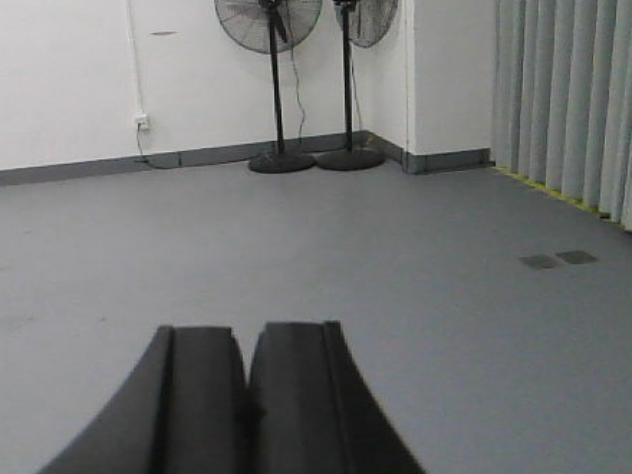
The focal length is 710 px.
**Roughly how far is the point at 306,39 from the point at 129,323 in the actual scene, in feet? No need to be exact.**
7 feet

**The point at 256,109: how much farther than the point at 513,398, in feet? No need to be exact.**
7 feet

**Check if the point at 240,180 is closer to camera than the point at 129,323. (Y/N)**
N

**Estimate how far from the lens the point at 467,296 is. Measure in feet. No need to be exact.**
7 feet

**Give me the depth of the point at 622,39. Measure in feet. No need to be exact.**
8 feet

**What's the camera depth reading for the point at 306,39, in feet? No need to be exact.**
13 feet

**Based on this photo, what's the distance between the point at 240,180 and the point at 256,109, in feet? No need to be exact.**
2 feet

